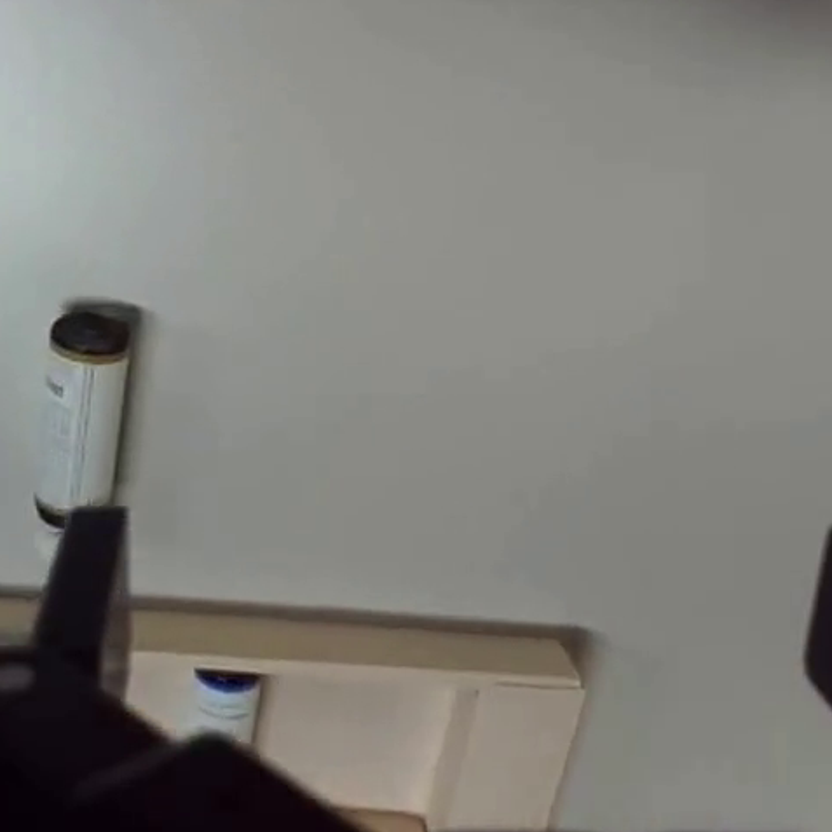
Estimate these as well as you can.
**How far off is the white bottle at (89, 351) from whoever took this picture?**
37.1cm

